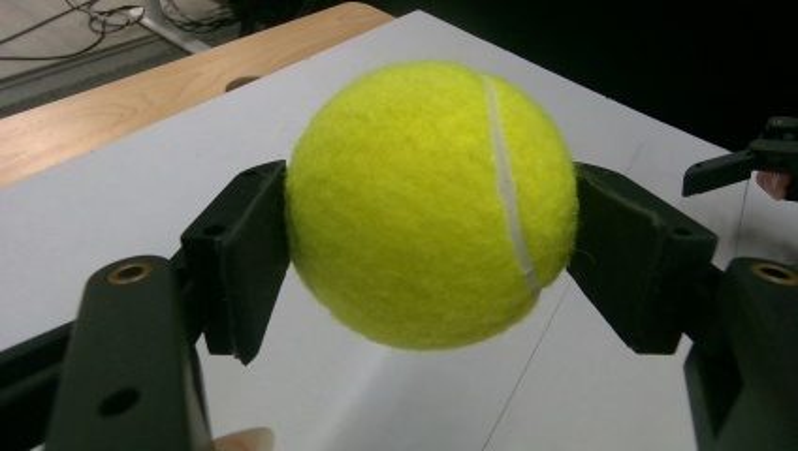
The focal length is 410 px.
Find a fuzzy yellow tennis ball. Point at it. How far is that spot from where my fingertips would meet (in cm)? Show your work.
Where the fingertips would meet: pixel (416, 207), depth ≈ 10.8 cm
Fuzzy yellow tennis ball: pixel (431, 202), depth ≈ 7.9 cm
Forward = object depth − fingertip depth = 7.9 − 10.8 = -2.9 cm
Right of the fingertips ≈ 0.2 cm
Down from the fingertips ≈ 0.0 cm
Total distance = √(forward² + right² + down²) = √((-2.9)² + 0.2² + 0.0²) = 2.9 cm
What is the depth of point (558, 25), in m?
0.780
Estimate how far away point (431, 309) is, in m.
0.086
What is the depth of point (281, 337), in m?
0.207
